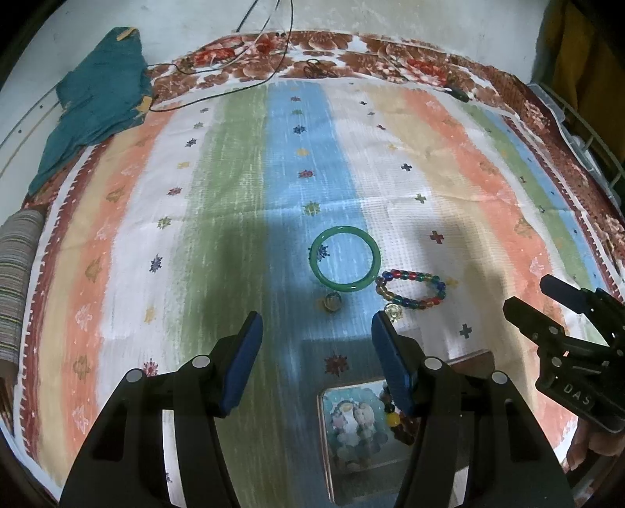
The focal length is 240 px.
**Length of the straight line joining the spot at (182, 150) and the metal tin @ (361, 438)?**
456 millimeters

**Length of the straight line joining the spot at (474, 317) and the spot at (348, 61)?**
691 millimeters

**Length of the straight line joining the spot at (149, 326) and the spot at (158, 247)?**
96 millimeters

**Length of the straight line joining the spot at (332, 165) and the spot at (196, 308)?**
246 millimeters

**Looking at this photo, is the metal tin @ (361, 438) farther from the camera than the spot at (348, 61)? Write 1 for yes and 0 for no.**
0

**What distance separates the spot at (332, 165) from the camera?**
312 millimeters

